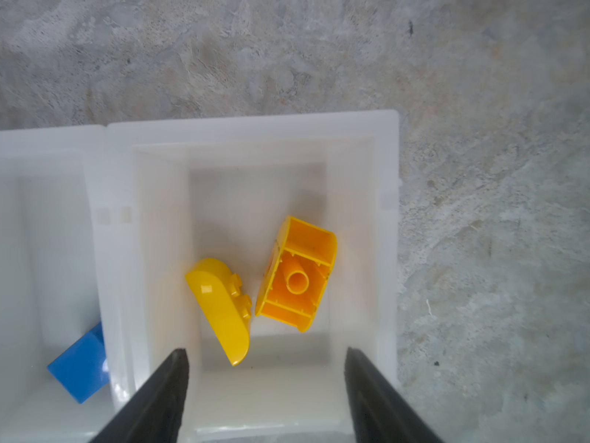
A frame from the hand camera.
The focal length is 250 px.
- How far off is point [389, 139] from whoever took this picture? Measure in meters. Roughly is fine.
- around 0.11 m
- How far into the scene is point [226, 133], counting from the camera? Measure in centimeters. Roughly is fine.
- around 10 cm
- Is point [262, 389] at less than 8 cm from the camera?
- no
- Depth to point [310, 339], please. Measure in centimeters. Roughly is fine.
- around 20 cm
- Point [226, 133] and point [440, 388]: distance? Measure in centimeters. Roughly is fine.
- around 24 cm
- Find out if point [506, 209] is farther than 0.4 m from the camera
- no
